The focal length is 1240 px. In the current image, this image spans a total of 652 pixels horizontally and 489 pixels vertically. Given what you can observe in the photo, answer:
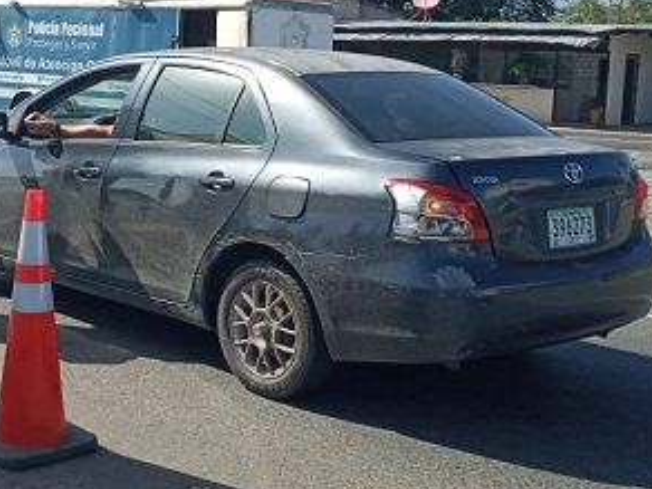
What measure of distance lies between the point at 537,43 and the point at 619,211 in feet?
94.1

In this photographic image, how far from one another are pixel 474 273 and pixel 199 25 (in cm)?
1535

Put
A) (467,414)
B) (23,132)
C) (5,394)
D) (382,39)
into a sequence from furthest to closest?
(382,39)
(23,132)
(467,414)
(5,394)

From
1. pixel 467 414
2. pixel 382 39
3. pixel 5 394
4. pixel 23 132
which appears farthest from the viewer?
pixel 382 39

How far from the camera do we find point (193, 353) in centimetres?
641

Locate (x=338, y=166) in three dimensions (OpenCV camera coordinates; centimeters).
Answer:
(5, -34, 533)

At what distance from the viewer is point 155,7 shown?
19955mm

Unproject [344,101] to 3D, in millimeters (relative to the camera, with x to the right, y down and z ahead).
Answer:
(86, -657, 5696)

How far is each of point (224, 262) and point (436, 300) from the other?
1233 mm

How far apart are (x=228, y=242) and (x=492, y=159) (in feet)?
4.18

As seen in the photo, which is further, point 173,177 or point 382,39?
point 382,39

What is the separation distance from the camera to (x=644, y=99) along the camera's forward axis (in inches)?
1483

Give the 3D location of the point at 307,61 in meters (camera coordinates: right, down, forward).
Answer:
(-0.10, -0.91, 6.12)

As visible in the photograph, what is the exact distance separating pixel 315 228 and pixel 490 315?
0.82 metres

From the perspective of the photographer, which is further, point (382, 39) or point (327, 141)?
point (382, 39)

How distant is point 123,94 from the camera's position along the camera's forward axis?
21.6 ft

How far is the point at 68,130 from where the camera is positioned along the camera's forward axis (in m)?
6.82

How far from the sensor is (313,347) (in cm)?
538

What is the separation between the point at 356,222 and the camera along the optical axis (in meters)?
5.17

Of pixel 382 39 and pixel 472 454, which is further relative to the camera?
pixel 382 39

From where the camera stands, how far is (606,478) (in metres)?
4.84

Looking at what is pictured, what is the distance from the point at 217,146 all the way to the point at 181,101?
47 cm

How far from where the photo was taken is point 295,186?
541 cm
